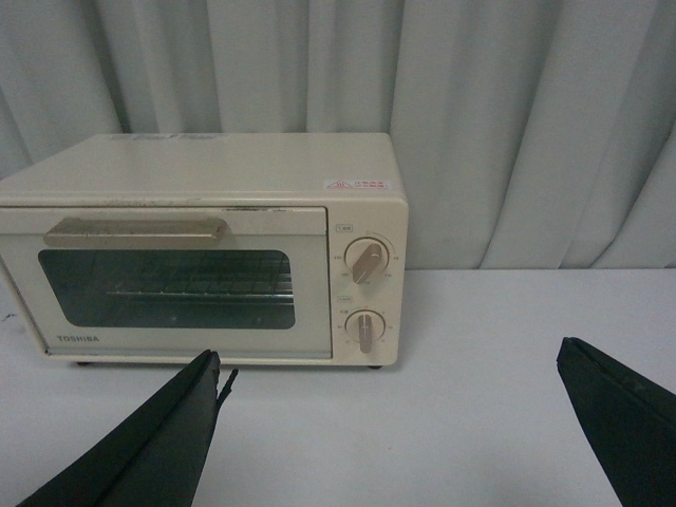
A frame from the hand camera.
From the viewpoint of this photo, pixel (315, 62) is 44.6 cm away.
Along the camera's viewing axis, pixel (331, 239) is 33.7 cm out.
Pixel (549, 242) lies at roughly 57.1 cm from the camera.
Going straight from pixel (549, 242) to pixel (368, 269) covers 35.2 cm.
